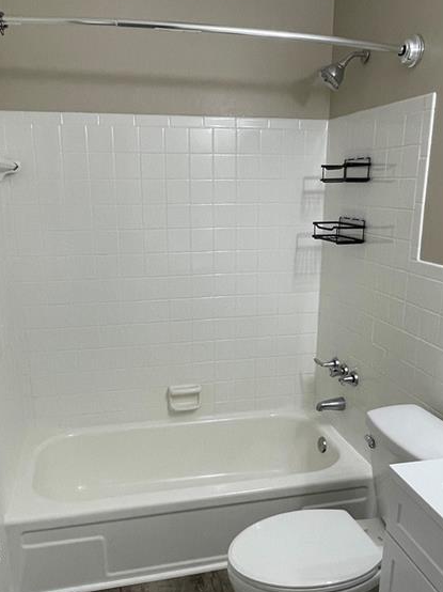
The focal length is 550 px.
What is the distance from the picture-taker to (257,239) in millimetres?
2675

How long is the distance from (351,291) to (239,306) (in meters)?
0.59

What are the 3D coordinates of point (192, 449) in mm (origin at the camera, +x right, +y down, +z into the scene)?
(-147, 780, 2744)

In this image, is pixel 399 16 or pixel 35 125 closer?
pixel 399 16

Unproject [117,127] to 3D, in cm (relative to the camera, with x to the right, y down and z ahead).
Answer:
(-44, -72, 245)

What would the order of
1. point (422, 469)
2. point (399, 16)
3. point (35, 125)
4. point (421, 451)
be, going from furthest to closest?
1. point (35, 125)
2. point (399, 16)
3. point (421, 451)
4. point (422, 469)

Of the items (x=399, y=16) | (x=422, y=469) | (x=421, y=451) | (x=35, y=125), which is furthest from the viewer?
(x=35, y=125)

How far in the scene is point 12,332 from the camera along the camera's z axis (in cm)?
241

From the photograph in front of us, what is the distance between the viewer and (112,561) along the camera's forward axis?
2.07 m

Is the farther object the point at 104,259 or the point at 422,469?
the point at 104,259

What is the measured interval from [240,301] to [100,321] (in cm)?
68

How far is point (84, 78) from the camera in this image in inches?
94.1

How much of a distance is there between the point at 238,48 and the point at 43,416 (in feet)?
6.23

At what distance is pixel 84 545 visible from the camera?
2033mm

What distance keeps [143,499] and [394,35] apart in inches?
76.1

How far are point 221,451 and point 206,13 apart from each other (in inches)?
79.5

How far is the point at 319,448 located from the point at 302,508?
0.44 m

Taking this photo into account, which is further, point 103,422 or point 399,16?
point 103,422

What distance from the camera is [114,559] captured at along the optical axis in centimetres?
207

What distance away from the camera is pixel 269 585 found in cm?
147

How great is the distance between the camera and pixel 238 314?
107 inches

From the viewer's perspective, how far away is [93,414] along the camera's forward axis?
266cm

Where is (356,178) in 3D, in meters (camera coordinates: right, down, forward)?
(0.54, -0.46, 2.22)
